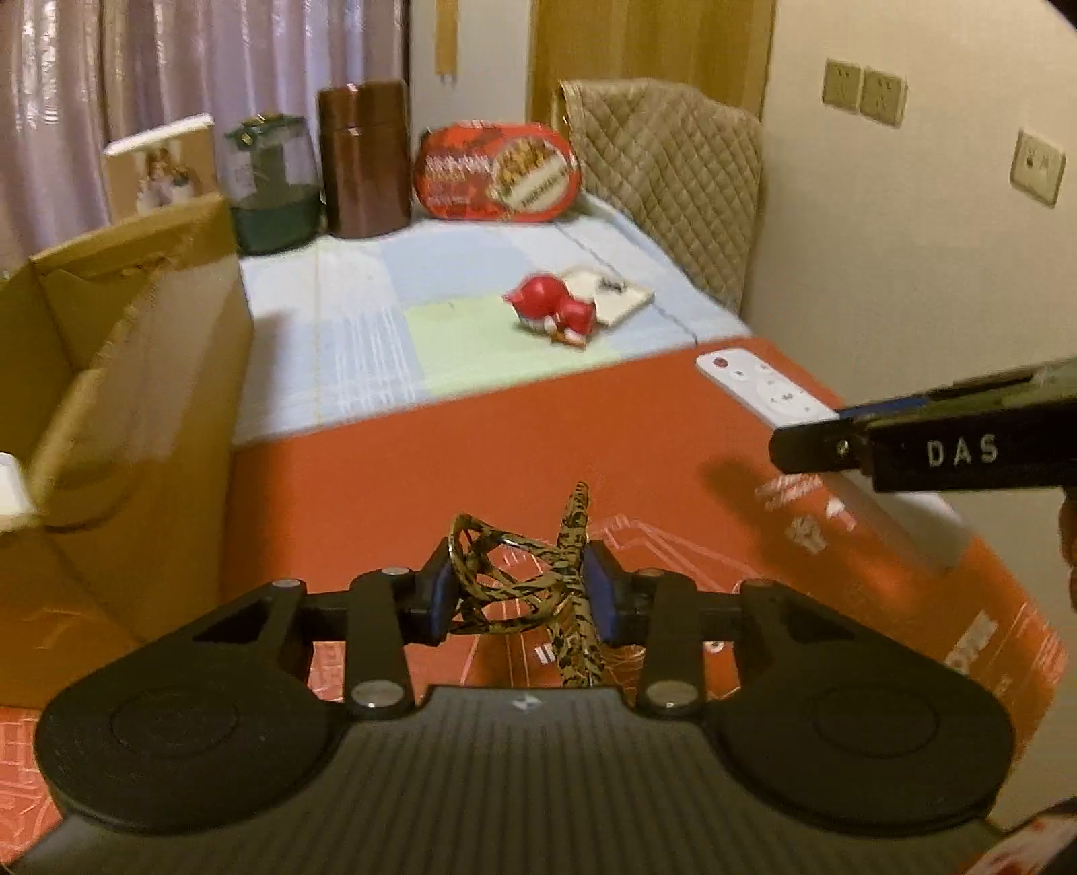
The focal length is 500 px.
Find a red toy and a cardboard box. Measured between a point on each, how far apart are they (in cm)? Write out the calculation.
Red toy: at (544, 305), depth ~ 37.9 cm
Cardboard box: at (125, 329), depth ~ 14.6 cm
Difference in the image plane ~ 17.8 cm
Depth difference = 37.9 - 14.6 = 23.3 cm
Straight-line distance = sqrt(difference in the image plane**2 + depth difference**2) = sqrt(17.8**2 + 23.3**2) = 29.3 cm
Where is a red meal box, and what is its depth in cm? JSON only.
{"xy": [476, 171], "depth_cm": 56.9}
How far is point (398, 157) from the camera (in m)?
0.530
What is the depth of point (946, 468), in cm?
10.0
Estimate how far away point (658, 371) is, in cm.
36.9
